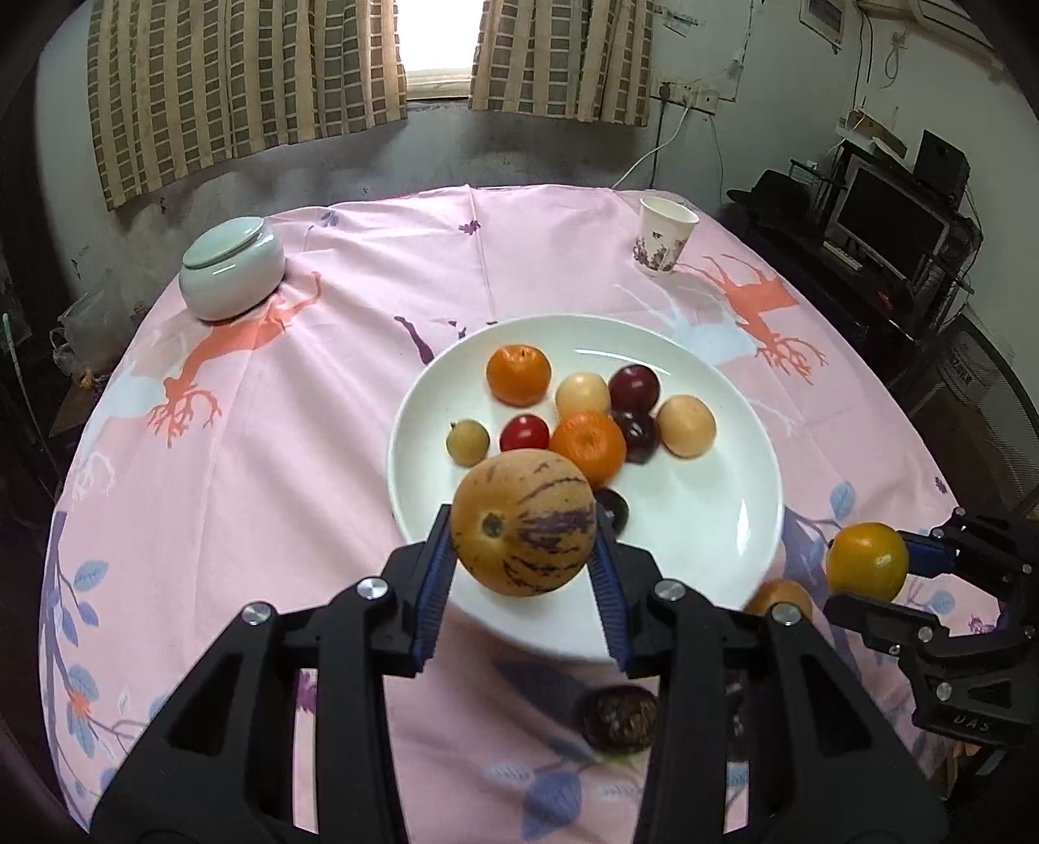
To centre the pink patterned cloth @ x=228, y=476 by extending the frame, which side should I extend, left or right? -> Left
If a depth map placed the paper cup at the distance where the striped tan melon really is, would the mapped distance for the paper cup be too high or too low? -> Too low
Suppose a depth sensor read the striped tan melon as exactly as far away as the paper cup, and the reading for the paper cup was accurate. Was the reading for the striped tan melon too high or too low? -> Too high
